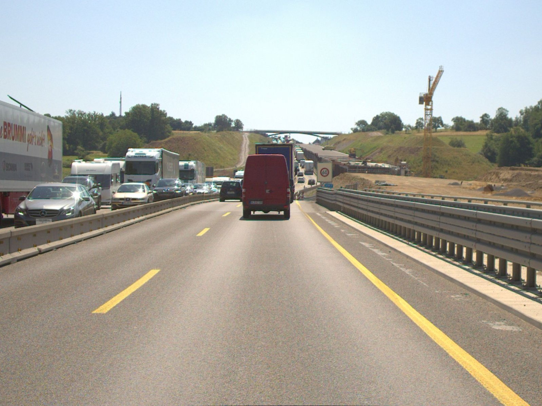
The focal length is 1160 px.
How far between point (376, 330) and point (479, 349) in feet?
4.94

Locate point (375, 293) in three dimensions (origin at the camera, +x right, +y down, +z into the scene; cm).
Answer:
(146, 126, 1620)

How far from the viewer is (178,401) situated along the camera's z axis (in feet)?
27.0

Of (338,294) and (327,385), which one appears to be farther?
(338,294)

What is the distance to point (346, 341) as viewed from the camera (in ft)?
37.4

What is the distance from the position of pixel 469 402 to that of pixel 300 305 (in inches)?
263

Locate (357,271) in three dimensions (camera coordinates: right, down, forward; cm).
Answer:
(149, 118, 2009)

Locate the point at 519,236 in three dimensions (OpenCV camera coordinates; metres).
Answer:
(3.52, 0.47, 16.42)

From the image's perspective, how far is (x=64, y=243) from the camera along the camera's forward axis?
2590cm

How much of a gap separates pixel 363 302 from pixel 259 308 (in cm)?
154

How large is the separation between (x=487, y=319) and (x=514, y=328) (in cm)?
71

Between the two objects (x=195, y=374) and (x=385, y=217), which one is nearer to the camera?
(x=195, y=374)

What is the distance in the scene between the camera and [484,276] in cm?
1851

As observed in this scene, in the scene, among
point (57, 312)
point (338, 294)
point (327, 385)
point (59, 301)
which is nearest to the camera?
point (327, 385)

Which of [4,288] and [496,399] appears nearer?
[496,399]

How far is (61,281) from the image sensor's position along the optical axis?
17.7 m

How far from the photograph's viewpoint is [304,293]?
16.3 meters

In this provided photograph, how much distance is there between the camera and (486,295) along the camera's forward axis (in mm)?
15979

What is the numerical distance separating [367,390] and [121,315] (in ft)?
17.2

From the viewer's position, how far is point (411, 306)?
1461 cm

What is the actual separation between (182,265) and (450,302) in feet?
24.0

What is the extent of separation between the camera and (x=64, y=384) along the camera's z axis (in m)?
8.83

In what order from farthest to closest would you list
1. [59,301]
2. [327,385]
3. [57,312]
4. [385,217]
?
1. [385,217]
2. [59,301]
3. [57,312]
4. [327,385]
